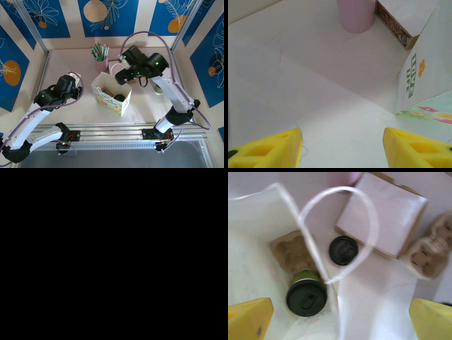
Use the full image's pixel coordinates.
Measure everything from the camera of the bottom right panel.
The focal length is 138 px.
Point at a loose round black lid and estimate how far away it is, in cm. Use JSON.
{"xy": [343, 250], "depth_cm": 43.0}
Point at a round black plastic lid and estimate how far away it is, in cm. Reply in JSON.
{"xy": [306, 298], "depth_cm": 27.8}
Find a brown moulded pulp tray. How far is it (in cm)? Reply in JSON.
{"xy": [291, 250], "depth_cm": 41.2}
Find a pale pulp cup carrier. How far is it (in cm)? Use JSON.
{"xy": [429, 254], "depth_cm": 40.7}
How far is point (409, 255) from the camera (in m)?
0.38
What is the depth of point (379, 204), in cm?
42.0
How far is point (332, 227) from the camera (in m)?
0.45
